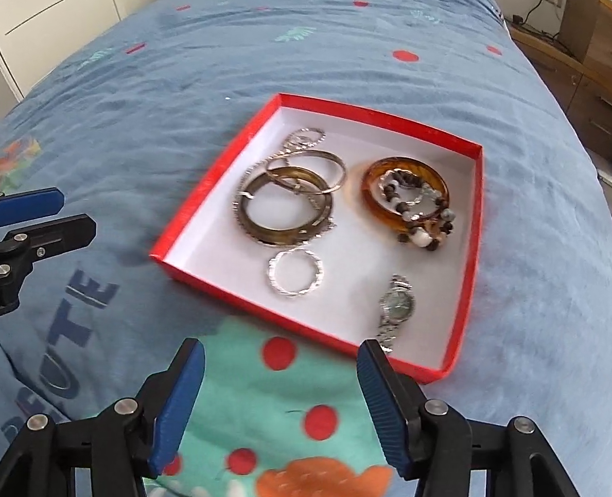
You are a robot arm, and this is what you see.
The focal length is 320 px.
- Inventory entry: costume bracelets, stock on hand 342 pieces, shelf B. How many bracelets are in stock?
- 342 pieces
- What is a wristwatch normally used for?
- It is worn on the wrist to tell the time.
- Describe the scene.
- A shallow white box with a red rim sits on a bed with a blue patterned cover. It holds bangles, bracelets and a silver-coloured watch. Dark gripper fingers show at the left and bottom edges, and wooden drawers are visible at the upper right.
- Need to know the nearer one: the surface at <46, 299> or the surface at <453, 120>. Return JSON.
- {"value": "surface at <46, 299>"}
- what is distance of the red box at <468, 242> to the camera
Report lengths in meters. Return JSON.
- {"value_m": 0.206}
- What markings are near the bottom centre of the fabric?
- There are red dots on a green patch, with an orange shape below them.
